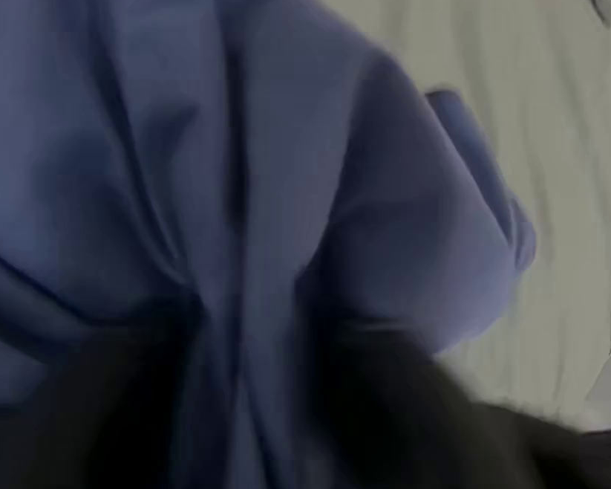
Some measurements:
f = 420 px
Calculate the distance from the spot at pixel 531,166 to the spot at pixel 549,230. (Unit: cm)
3.9 cm

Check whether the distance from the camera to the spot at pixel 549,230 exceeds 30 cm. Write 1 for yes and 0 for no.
0

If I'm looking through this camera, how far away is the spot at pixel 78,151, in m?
0.105 m

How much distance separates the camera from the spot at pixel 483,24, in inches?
9.3 in

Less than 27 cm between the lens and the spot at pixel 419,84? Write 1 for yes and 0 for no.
1

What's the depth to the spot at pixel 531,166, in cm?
22.8 cm

